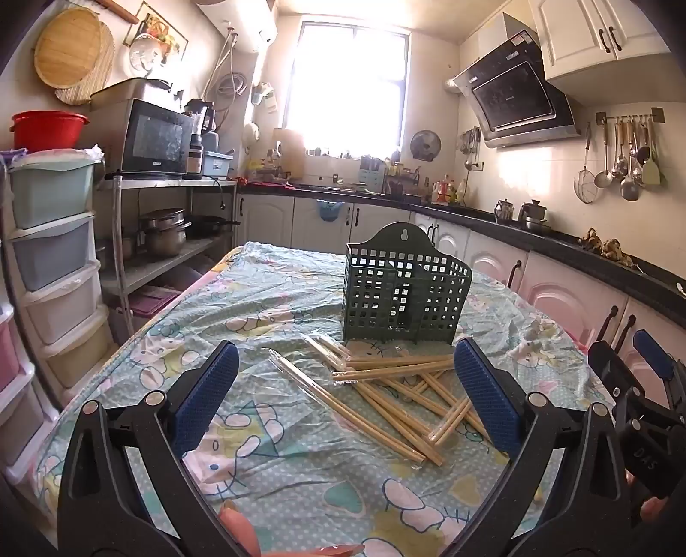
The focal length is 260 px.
shallower of the microwave at (x=150, y=142) and the green lattice utensil caddy at (x=403, y=296):
The green lattice utensil caddy
the cartoon-print cloth at (x=266, y=300) distance to camera:
0.429 meters
camera-nearest of the point at (x=142, y=213) and the point at (x=321, y=111):
The point at (x=142, y=213)
